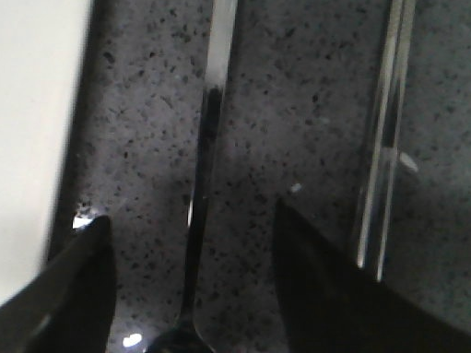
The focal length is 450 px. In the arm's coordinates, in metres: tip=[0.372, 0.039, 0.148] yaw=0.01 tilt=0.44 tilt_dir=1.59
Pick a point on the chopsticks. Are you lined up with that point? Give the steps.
Chopsticks: pixel (386, 114)
Spot straight below the gripper: (196, 225)
Gap right in the image ≈ 0.064 m
Gap up in the image ≈ 0.035 m
Image right, in the arm's axes = (cos(yaw), sin(yaw)) = (cos(0.01), sin(0.01)) = (1.000, 0.010)
Image up, in the arm's axes = (-sin(yaw), cos(yaw)) = (-0.010, 1.000)
Move = gap right * image right + gap up * image up = 0.064 * (1.000, 0.010) + 0.035 * (-0.010, 1.000) = (0.064, 0.036) m
Goal = tip + move = (0.372, 0.039) + (0.064, 0.036) = (0.436, 0.075) m
Length of the move = sqrt(0.064^2 + 0.036^2) = 0.073 m
Lined up (within 0.02 m)? 0.073 >= 0.02, so no
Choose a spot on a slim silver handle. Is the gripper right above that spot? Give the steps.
Slim silver handle: pixel (211, 123)
Spot straight below the gripper: (196, 225)
Gap right in the image ≈ 0.006 m
Gap up in the image ≈ 0.034 m
Image right, in the arm's axes = (cos(yaw), sin(yaw)) = (cos(0.01), sin(0.01)) = (1.000, 0.010)
Image up, in the arm's axes = (-sin(yaw), cos(yaw)) = (-0.010, 1.000)
Move = gap right * image right + gap up * image up = 0.006 * (1.000, 0.010) + 0.034 * (-0.010, 1.000) = (0.006, 0.034) m
Goal = tip + move = (0.372, 0.039) + (0.006, 0.034) = (0.378, 0.073) m
Length of the move = sqrt(0.006^2 + 0.034^2) = 0.035 m
Lined up (within 0.02 m)? 0.035 >= 0.02, so no
